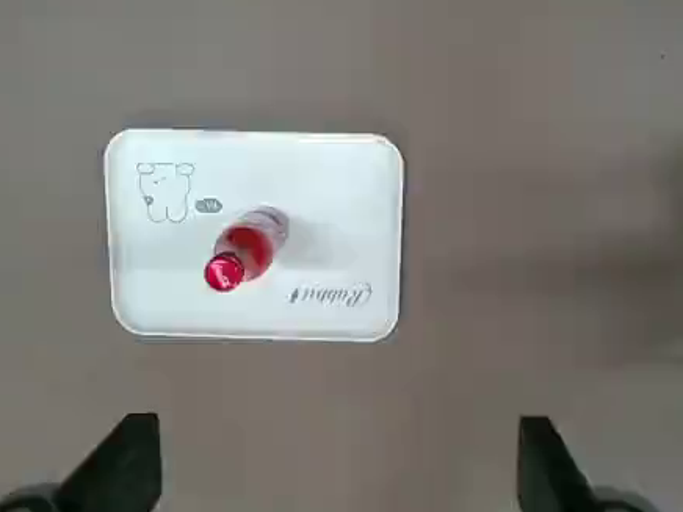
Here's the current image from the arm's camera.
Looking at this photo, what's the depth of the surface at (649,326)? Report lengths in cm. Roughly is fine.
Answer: around 64cm
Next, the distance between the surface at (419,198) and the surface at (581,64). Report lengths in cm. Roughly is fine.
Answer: around 21cm
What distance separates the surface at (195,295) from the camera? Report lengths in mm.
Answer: around 668mm
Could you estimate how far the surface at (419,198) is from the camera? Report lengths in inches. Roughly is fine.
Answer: around 25in
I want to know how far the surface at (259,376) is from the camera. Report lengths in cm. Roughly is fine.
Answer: around 69cm
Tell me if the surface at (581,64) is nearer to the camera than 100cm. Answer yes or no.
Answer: yes
